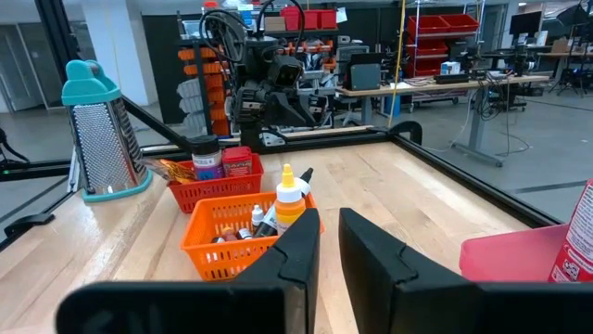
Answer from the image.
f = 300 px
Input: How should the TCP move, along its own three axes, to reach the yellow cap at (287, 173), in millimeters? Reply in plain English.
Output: The gripper should go 23 mm left, 64 mm down and 210 mm forward.
